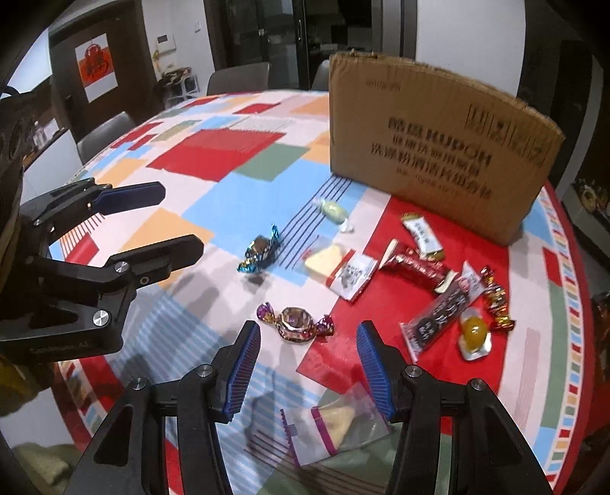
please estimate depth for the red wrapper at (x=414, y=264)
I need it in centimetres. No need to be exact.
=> around 18 cm
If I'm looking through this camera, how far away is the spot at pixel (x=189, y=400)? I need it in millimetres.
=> around 60 mm
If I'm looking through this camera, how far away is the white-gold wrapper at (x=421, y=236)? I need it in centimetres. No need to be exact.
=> around 20 cm
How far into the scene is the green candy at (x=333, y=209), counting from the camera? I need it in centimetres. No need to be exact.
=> around 23 cm
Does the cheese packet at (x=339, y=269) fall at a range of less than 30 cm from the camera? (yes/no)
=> yes
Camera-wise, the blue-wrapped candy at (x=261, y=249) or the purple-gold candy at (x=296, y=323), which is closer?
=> the purple-gold candy
